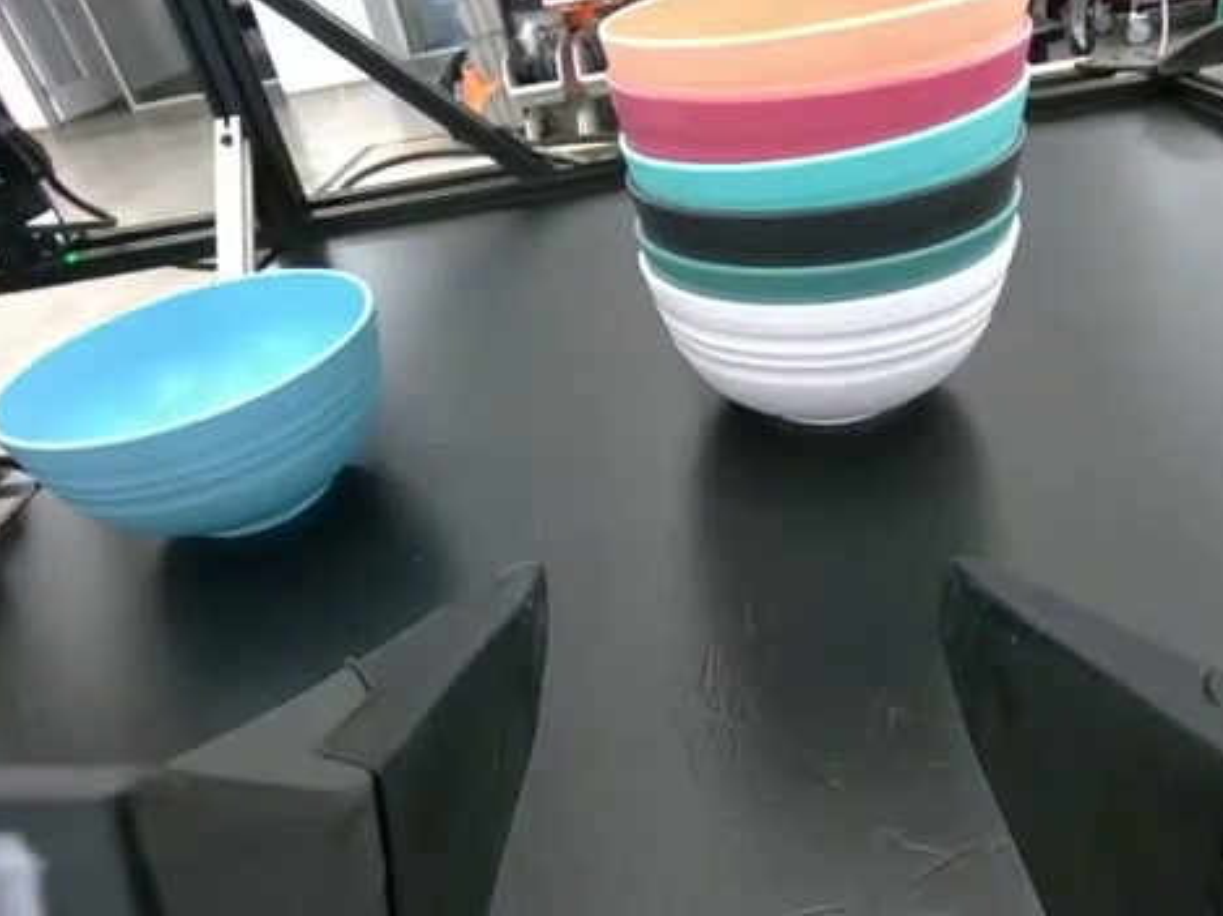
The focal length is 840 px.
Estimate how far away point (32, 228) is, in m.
0.728
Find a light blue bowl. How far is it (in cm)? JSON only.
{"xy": [191, 429], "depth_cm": 29.0}
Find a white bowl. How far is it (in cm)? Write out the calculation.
Pixel: (827, 364)
Edges: (675, 344), (990, 318)
Apparent size = √((990 − 675)² + (344 − 318)²) = 316 px
Real size ≈ 11.7 cm
Distance = focal length × real size / apparent size = 840 × 11.7 / 316 = 31.1 cm
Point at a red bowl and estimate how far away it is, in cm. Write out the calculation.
Pixel: (822, 121)
Edges: (622, 127), (1020, 74)
Apparent size = √((1020 − 622)² + (127 − 74)²) = 402 px
Real size ≈ 12.7 cm
Distance = focal length × real size / apparent size = 840 × 12.7 / 402 = 26.5 cm
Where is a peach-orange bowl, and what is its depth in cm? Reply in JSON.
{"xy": [757, 37], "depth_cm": 23.6}
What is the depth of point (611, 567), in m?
0.312
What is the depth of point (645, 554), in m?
0.314
